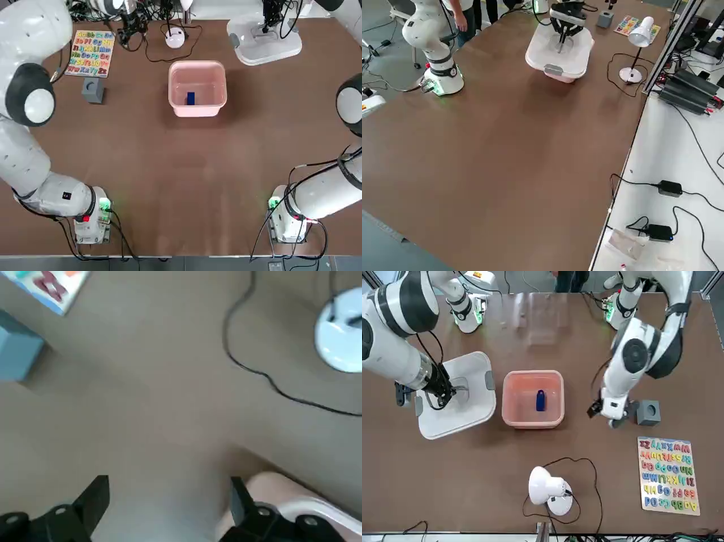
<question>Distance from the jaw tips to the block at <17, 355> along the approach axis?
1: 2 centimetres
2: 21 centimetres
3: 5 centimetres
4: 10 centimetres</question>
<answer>2</answer>
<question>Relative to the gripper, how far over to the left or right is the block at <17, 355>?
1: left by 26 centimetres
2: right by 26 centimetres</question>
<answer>1</answer>
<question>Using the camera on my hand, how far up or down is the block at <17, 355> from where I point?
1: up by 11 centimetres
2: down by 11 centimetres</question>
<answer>1</answer>
